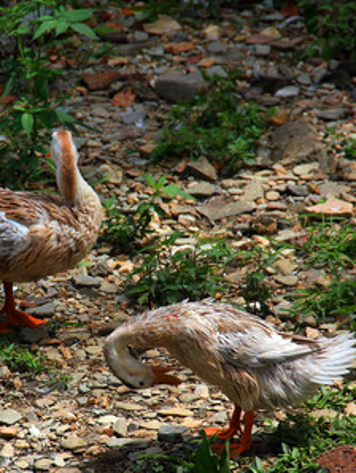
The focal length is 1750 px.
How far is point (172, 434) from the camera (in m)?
9.281
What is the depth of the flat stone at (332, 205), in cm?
1307.8
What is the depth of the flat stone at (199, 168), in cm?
1398.4
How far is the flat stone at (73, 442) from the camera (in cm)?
936.7
